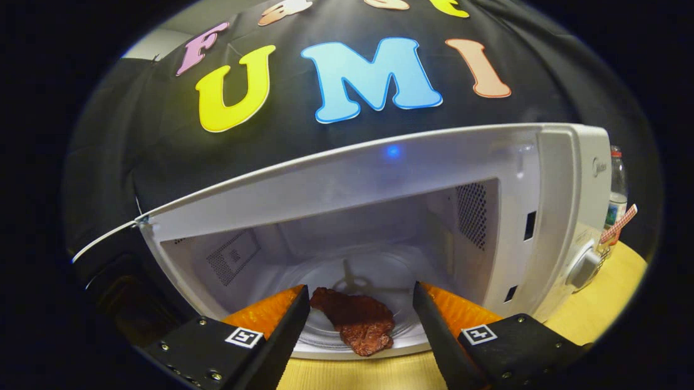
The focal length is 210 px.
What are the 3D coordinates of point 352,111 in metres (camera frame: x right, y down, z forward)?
(0.012, -0.244, 0.484)

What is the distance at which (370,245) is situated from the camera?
0.318 meters

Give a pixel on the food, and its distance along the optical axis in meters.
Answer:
(356, 321), 0.172 meters

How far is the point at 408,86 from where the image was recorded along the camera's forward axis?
1.494 feet

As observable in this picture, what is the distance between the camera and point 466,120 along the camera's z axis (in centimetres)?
45.5

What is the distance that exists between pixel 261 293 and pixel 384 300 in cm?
16.4

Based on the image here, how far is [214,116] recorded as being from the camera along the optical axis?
492 millimetres

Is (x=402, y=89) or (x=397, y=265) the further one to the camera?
(x=402, y=89)

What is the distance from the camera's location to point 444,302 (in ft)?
0.329

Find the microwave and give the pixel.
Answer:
(557, 180)

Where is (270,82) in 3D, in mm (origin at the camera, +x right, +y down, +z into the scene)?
(-225, -373, 474)

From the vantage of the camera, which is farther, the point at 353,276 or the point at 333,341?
the point at 353,276

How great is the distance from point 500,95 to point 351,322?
2.374ft

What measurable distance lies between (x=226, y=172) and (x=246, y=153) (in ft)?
0.289

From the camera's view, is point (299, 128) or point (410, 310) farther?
point (299, 128)

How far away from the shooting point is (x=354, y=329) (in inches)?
6.37

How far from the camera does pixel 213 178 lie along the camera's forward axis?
0.515m

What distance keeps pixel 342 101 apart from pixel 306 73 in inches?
5.99

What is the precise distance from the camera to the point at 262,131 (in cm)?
50.1
